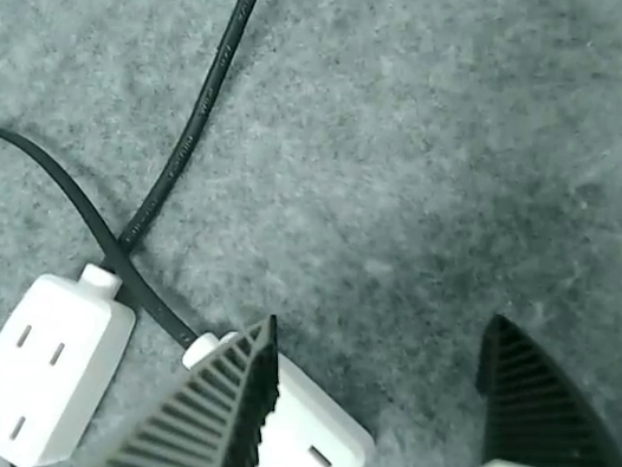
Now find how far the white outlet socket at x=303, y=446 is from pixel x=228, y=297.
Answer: 2.1 inches
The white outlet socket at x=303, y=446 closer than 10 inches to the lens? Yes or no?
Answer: yes
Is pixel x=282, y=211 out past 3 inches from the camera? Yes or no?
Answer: yes
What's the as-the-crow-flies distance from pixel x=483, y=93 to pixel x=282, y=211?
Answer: 2.8 inches
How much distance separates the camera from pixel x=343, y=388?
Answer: 6.1 inches
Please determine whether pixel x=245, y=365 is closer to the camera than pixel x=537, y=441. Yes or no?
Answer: no
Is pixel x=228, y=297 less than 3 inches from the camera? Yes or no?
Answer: no
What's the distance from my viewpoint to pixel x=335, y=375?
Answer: 6.1 inches
